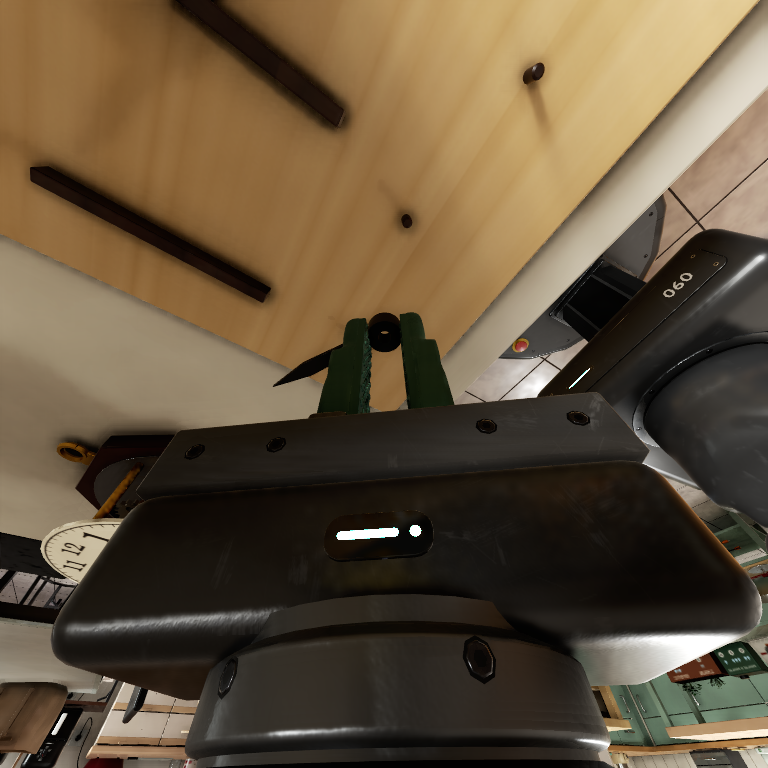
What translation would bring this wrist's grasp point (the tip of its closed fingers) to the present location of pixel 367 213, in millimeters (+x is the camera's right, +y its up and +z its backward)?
(-11, 78, -26)

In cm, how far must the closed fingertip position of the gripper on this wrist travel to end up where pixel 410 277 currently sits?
7.1

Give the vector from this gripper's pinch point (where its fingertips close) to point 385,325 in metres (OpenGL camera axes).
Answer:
(0.000, 0.002, 0.010)

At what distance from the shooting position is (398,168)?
17.4 cm

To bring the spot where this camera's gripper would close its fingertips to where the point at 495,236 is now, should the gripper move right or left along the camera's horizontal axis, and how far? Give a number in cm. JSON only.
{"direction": "right", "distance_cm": 7.1}

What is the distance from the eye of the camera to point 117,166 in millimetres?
172

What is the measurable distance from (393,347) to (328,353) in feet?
0.122

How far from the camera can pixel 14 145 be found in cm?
16.6

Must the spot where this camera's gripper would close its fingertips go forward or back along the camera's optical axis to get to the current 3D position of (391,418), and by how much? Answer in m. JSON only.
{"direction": "back", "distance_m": 0.085}

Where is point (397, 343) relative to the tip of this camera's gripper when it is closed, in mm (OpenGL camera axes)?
(7, -6, 3)

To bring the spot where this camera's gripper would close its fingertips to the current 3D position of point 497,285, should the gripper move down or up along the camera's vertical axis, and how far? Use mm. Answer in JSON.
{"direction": "up", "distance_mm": 42}

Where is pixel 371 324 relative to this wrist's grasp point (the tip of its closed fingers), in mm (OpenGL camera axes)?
(-7, 3, 7)

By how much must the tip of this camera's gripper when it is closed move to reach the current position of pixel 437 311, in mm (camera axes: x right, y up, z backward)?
(39, 27, -65)

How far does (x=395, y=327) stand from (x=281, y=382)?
78mm

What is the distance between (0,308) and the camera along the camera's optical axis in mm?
232

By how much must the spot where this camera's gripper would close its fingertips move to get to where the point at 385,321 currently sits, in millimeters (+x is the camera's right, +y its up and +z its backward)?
(0, 4, 11)

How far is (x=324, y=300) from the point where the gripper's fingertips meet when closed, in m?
0.081

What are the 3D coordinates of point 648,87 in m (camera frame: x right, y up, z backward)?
(0.134, 0.151, -0.155)

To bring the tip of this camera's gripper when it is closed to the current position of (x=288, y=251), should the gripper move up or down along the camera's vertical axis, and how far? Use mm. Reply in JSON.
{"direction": "up", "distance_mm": 60}
